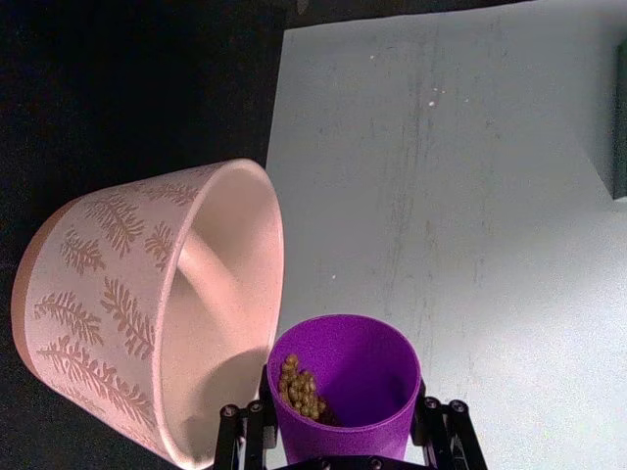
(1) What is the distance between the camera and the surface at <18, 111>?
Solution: 15 cm
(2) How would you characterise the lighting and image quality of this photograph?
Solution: The lighting is uneven, with a bright area at the lower right and deep darkness at the left, and the image appears somewhat grainy.
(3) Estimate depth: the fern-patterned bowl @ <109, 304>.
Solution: 13 cm
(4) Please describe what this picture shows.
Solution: The picture shows a gripper holding a purple cup with small brown pieces inside, beside a pink bowl decorated with a leafy pattern, with a marked grey surface and a dark area behind them.
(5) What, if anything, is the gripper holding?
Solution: The gripper is holding a purple cup containing small, round brown pieces.
